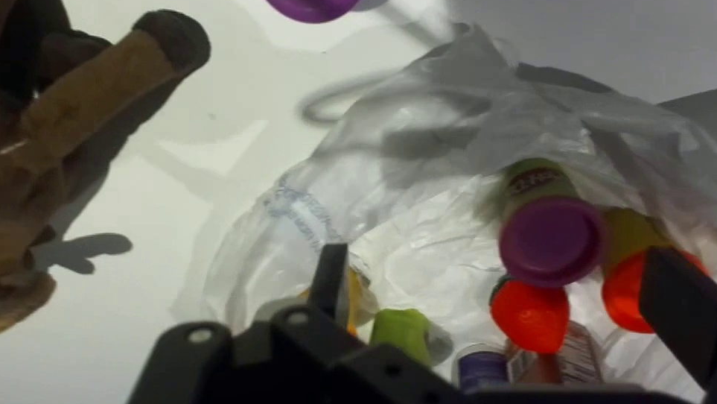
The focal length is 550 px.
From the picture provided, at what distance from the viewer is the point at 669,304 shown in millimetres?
139

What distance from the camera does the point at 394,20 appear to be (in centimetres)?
26.1

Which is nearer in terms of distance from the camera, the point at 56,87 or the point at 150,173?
the point at 56,87

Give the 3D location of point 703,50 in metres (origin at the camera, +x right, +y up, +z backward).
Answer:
(0.164, 0.072, -0.249)

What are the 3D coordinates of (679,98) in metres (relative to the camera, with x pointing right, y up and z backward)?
(0.161, 0.052, -0.263)

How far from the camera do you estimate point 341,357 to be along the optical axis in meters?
0.097

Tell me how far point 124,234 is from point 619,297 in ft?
0.968

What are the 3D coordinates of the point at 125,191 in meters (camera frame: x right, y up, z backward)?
(-0.140, 0.006, -0.340)

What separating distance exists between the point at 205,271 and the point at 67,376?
0.179 meters

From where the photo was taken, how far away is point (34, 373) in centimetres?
45.4

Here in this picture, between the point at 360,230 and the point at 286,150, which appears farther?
the point at 286,150

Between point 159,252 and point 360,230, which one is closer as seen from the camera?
point 360,230

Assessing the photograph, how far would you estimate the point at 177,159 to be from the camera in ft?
1.056

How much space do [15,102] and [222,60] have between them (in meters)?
0.093

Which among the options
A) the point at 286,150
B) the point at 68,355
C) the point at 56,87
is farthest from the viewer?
the point at 68,355

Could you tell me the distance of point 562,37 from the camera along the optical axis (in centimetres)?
25.5

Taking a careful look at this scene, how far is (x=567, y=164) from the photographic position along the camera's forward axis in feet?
0.925

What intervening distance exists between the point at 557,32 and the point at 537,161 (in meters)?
0.065

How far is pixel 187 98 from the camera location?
299 mm

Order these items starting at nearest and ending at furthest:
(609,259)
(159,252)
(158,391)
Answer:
(158,391)
(609,259)
(159,252)

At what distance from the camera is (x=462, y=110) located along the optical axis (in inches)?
9.24

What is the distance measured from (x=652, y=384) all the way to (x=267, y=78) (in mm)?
295

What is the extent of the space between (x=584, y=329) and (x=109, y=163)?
0.305 metres
